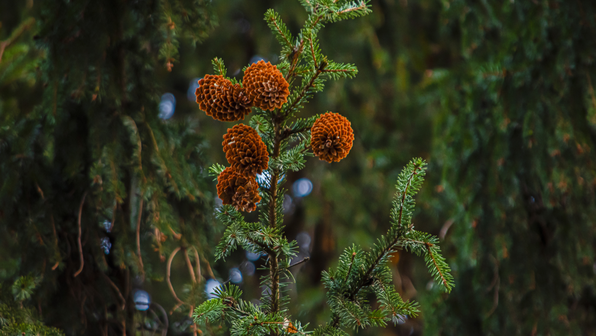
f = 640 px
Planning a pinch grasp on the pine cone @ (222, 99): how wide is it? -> 4.6 cm
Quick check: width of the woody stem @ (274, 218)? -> 0.8 cm
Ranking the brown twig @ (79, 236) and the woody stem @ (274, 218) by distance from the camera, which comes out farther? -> The brown twig
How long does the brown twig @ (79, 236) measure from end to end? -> 13.1 cm
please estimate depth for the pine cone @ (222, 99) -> 71.9 cm
